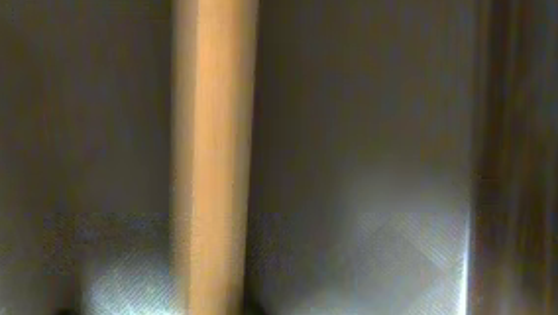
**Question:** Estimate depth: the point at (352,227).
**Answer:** 9.8 centimetres

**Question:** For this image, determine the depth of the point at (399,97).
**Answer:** 9.3 centimetres

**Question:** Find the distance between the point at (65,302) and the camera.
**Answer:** 9.5 centimetres

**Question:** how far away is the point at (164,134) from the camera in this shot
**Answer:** 9.0 centimetres

